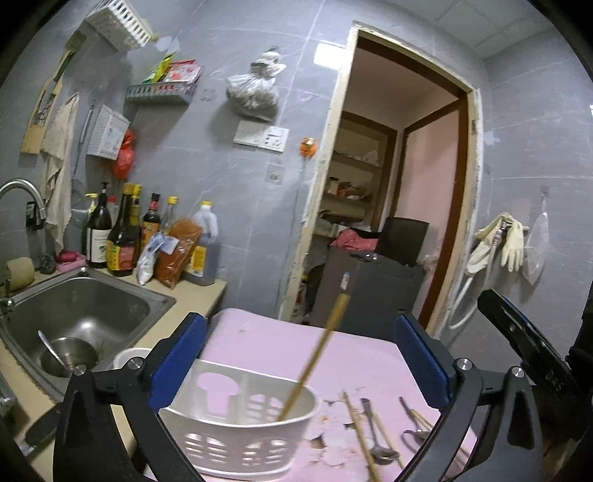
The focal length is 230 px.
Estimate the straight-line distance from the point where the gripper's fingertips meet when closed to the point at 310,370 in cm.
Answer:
9.7

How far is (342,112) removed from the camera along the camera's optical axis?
1.83 m

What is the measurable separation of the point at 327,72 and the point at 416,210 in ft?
3.94

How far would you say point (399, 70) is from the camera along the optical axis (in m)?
1.26

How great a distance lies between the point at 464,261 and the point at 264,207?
0.90 m

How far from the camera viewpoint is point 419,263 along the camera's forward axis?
1.30 metres

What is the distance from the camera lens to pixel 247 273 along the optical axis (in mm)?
762

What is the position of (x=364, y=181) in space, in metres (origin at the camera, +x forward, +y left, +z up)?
(2.101, -0.651, 0.680)

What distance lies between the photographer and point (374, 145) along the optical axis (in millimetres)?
2037

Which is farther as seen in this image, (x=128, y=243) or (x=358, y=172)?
(x=358, y=172)

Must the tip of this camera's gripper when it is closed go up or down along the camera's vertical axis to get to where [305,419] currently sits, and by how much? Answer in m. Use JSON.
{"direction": "down", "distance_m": 0.103}

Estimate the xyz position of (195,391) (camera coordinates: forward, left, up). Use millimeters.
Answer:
(194, 112, -153)

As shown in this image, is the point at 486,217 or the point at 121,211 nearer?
the point at 121,211

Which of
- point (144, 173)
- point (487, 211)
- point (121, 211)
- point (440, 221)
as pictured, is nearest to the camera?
point (121, 211)

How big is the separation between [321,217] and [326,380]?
175.1cm

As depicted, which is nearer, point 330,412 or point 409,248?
point 330,412

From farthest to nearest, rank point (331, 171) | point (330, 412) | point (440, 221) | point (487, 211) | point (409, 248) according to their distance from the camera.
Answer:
point (331, 171) → point (409, 248) → point (440, 221) → point (487, 211) → point (330, 412)

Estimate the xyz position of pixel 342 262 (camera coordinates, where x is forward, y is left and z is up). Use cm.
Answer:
(137.7, -27.4, -7.3)

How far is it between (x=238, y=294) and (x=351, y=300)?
2.195ft

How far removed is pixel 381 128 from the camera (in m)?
1.89

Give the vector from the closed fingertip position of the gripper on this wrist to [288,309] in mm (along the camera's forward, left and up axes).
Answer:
(679, 35, -178)

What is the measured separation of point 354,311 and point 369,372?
2.705ft

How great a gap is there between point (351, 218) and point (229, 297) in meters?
1.57

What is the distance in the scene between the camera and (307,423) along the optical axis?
0.15 meters

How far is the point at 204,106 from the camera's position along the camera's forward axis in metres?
0.64

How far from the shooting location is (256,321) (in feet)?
1.73

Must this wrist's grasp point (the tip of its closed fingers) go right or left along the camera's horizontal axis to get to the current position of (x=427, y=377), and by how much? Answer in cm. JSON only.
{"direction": "right", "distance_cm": 5.2}
